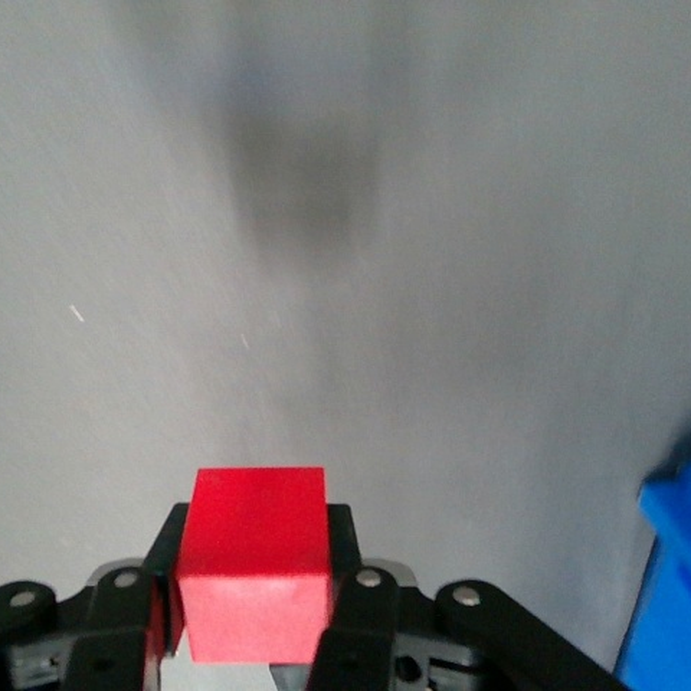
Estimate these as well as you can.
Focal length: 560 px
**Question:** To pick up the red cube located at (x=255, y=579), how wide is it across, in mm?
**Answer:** 34 mm

